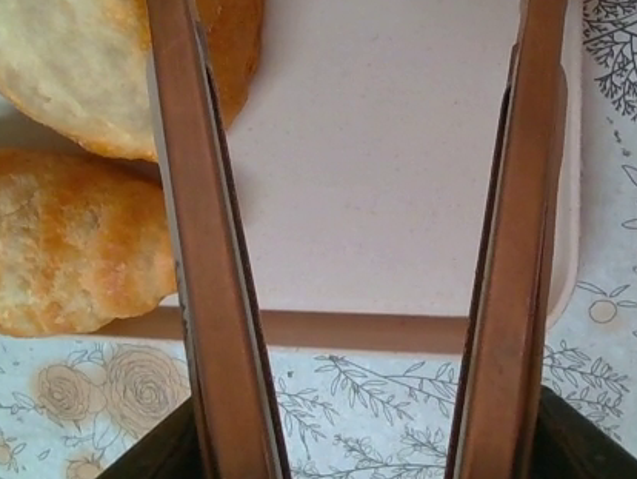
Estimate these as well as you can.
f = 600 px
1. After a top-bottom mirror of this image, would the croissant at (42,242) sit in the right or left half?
left
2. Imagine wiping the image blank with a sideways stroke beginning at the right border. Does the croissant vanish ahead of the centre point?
no
